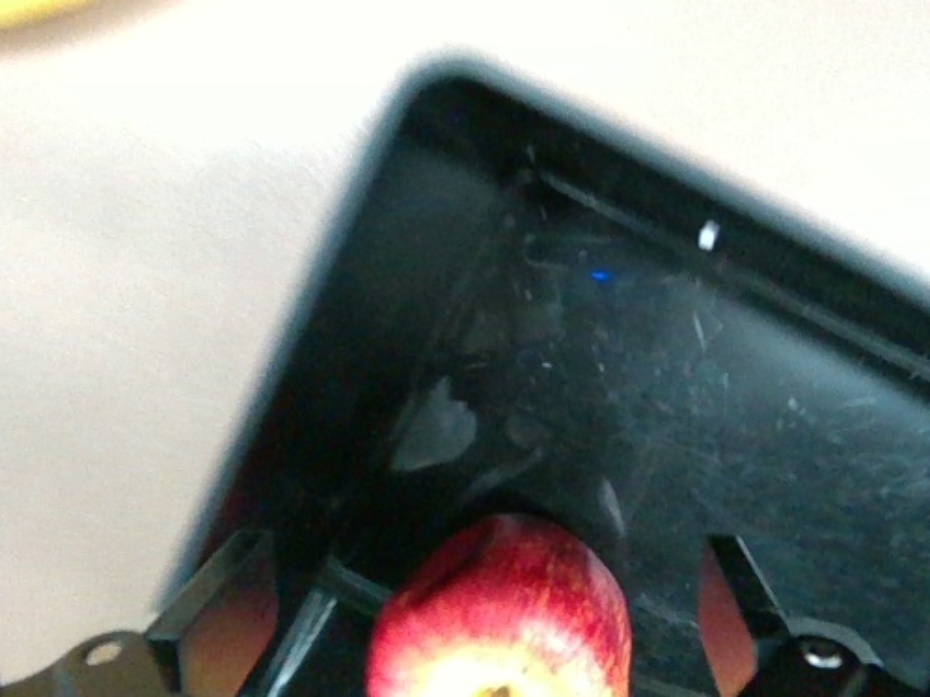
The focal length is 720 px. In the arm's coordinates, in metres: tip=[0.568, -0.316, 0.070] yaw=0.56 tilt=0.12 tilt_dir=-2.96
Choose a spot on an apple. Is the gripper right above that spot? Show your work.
Apple: at (500, 658)
Spot straight below the gripper: (513, 515)
Gap right in the picture ≈ 0.001 m
Gap up in the picture ≈ -0.023 m
Picture right, in the arm's axes = (cos(yaw), sin(yaw)) = (cos(0.56), sin(0.56)) = (0.847, 0.531)
Picture up, in the arm's axes = (-sin(yaw), cos(yaw)) = (-0.531, 0.847)
Move = gap right * picture right + gap up * picture up = 0.001 * (0.847, 0.531) + (-0.023) * (-0.531, 0.847) = (0.013, -0.019) m
Target = tip + move = (0.568, -0.316) + (0.013, -0.019) = (0.581, -0.335) m
Length of the move = sqrt(0.013^2 + (-0.019)^2) = 0.023 m
Lined up (within 0.02 m)? 0.023 >= 0.02, so no
